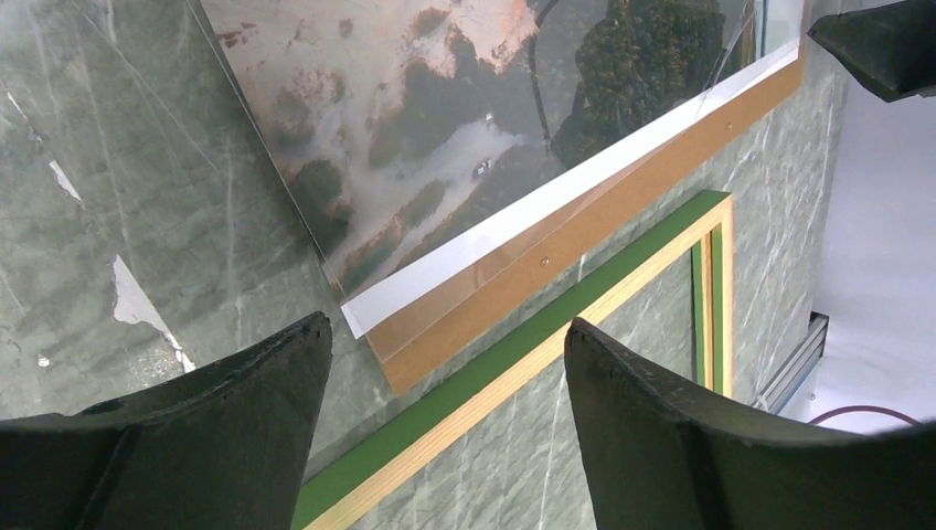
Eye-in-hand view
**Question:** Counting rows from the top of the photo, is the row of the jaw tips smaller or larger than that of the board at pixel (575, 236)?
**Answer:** Larger.

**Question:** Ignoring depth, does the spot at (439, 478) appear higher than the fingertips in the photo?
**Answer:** No.

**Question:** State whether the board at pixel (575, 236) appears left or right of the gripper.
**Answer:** Right.

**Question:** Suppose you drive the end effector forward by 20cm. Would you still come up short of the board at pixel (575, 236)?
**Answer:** No.

